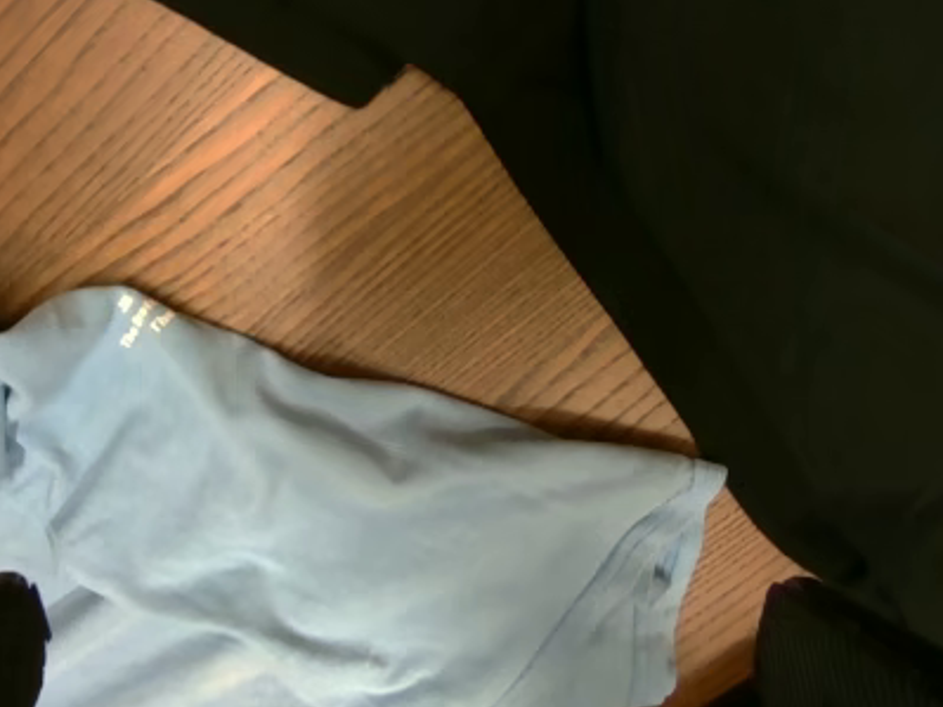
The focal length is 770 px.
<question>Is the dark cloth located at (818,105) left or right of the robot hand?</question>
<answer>right</answer>
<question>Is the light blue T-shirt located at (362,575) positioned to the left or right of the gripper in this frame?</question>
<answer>left</answer>
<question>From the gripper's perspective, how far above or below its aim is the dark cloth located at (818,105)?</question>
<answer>up: 29 millimeters</answer>
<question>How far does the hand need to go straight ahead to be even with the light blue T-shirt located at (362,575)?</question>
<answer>204 millimeters</answer>
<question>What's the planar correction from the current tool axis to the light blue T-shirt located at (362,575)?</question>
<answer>left: 19 millimeters, down: 177 millimeters</answer>
